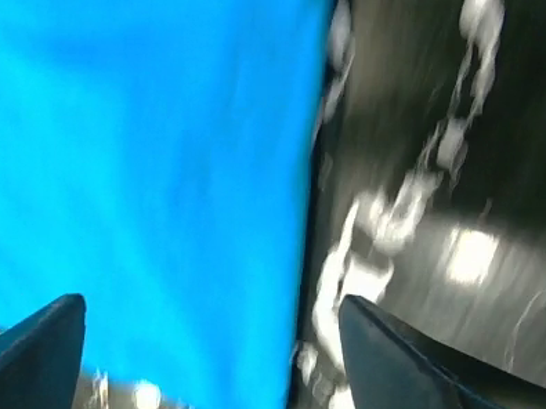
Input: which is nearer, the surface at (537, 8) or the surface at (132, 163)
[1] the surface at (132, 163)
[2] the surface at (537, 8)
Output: 2
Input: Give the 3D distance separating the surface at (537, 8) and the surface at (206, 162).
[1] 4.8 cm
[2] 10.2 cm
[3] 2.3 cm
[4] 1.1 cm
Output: 2
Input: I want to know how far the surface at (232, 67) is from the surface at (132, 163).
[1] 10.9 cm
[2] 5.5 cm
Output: 2
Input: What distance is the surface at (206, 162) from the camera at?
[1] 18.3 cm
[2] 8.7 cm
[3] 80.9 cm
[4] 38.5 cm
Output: 1
